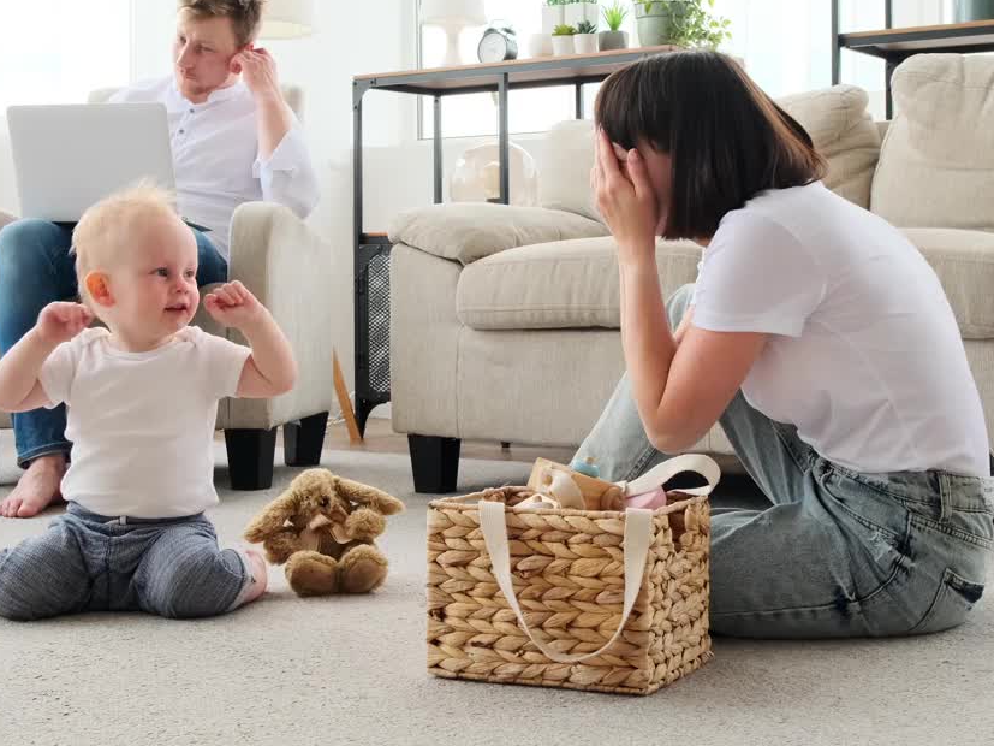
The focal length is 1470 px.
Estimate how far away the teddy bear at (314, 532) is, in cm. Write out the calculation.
Endpoints: (244, 531), (384, 531)
Physical size ≈ 17.6 cm
Apparent size = 384 - 244 = 140 px
Depth = focal length · physical size / apparent size = 1470 · 17.6 / 140 = 184.8 cm
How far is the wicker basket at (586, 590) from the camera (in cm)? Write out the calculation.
Endpoints: (425, 588), (707, 588)
Physical size ≈ 25.4 cm
Apparent size = 707 - 425 = 282 px
Depth = focal length · physical size / apparent size = 1470 · 25.4 / 282 = 132.4 cm
